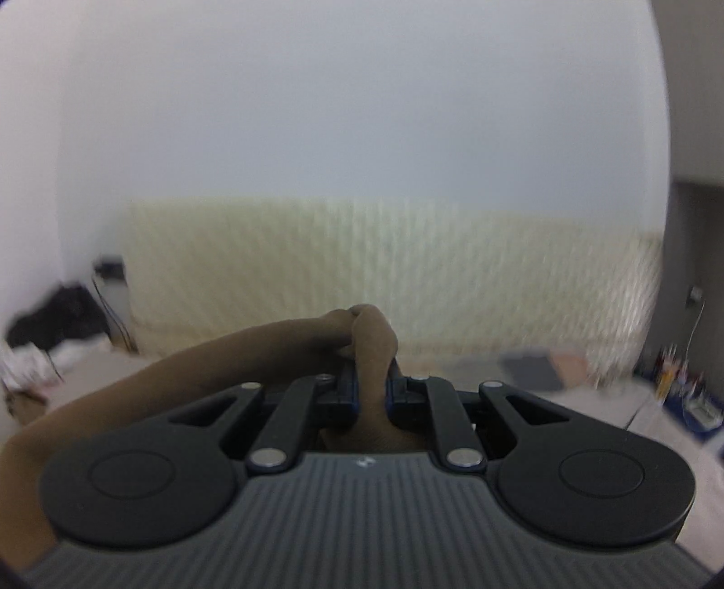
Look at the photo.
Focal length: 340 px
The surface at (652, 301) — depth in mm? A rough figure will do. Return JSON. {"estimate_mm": 875}
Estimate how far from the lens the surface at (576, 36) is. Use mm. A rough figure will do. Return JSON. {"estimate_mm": 760}
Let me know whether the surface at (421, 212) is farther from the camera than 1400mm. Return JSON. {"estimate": false}
